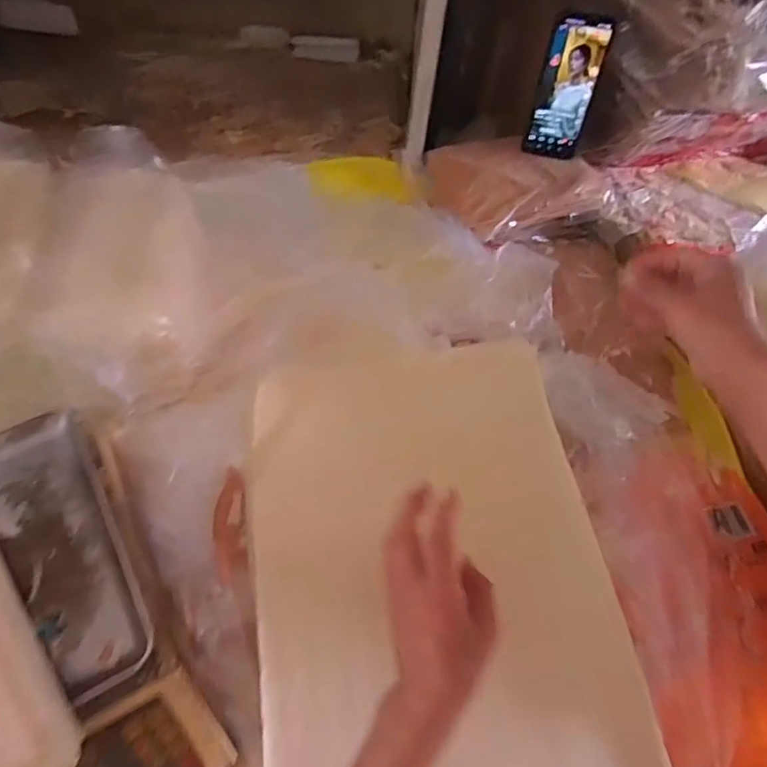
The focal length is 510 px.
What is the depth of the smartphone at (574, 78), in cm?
68.6
